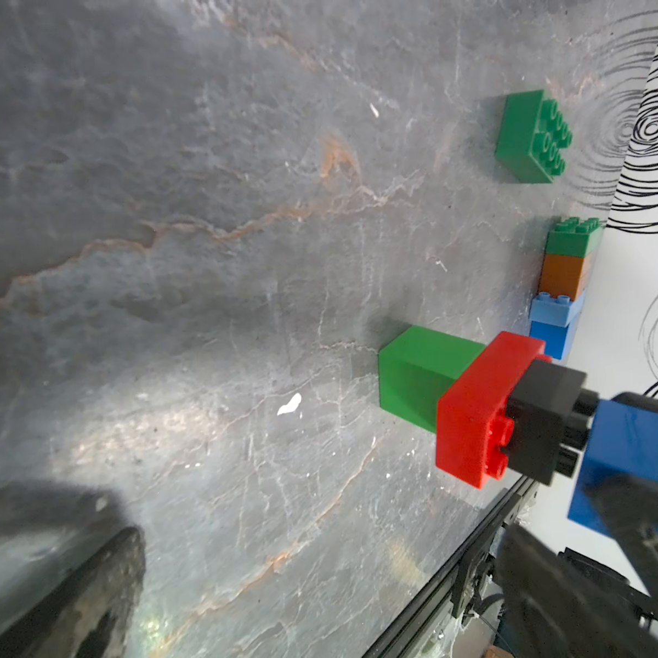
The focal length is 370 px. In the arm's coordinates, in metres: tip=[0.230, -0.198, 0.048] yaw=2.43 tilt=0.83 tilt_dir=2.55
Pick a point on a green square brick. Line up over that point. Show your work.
Green square brick: at (576, 236)
Where the gripper would land: (227, 464)
Error right in the picture ~ 0.349 m
Error up in the picture ~ 0.034 m
Picture right, in the arm's axes = (cos(yaw), sin(yaw)) = (cos(2.43), sin(2.43)) = (-0.757, 0.653)
Picture up, in the arm's axes = (-sin(yaw), cos(yaw)) = (-0.653, -0.757)
Move = error right * picture right + error up * picture up = 0.349 * (-0.757, 0.653) + 0.034 * (-0.653, -0.757) = (-0.286, 0.202) m
Goal = tip + move = (0.230, -0.198) + (-0.286, 0.202) = (-0.056, 0.004) m
Length of the move = sqrt((-0.286)**2 + 0.202**2) = 0.350 m
Lined up to begin with (within 0.02 m)? 0.350 >= 0.02, so no
